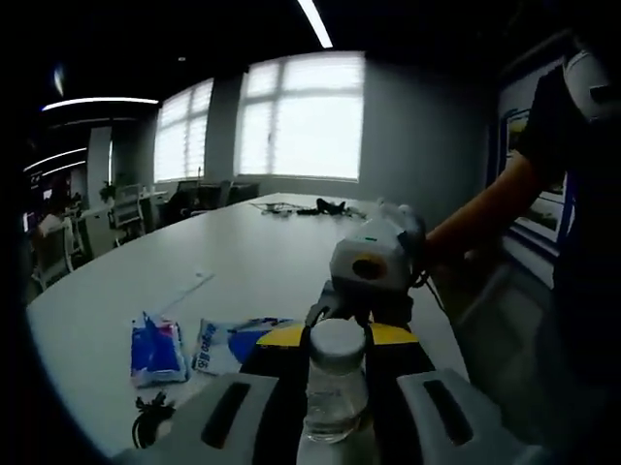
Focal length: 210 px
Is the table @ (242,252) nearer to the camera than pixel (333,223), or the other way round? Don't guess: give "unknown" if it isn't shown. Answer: The nearer one is the table @ (242,252).
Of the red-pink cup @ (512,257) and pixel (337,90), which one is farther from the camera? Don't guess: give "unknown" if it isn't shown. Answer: unknown
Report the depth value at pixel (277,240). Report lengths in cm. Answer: It's roughly 74 cm from the lens.
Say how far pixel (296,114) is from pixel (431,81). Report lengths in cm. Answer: I get 177 cm.
